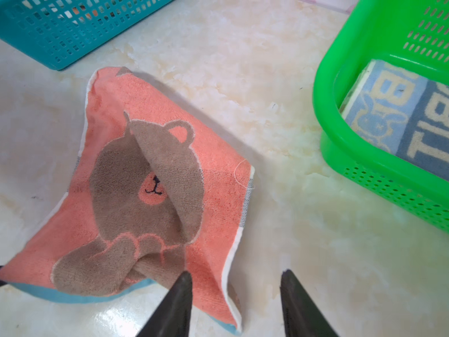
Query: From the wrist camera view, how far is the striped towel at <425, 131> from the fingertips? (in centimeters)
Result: The gap is 26.3 cm.
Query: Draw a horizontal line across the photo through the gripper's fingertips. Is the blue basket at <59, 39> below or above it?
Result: In the photo, the blue basket at <59, 39> is above the gripper's fingertips.
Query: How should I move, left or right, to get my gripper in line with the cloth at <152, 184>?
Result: It's left for the cloth at <152, 184>.
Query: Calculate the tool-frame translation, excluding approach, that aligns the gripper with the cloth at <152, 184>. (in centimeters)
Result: You'd move 9.1 cm to the left and 2.2 cm down.
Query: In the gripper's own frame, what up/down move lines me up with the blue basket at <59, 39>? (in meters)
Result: The gripper should go 0.123 m up.
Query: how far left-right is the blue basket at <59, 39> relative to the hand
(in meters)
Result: It's 0.249 m to the left.
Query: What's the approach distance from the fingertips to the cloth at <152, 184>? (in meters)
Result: Looks like 0.127 m.
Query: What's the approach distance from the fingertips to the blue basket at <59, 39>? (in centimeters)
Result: It's 27.0 cm.
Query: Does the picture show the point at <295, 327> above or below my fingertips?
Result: The point at <295, 327> appears below the fingertips in the picture.
